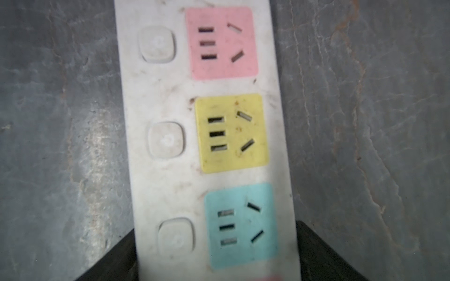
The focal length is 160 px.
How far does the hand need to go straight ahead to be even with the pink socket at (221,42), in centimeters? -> 2.8 centimeters
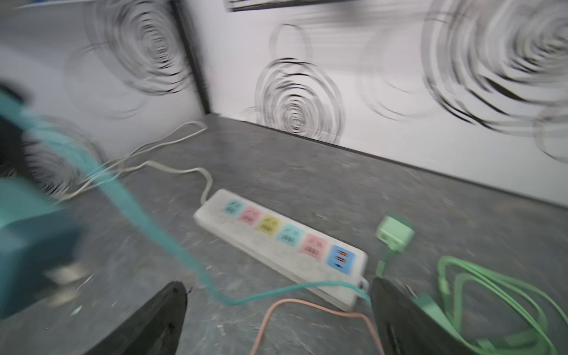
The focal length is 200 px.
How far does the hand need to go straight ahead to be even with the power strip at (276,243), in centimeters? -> 17.8 centimeters
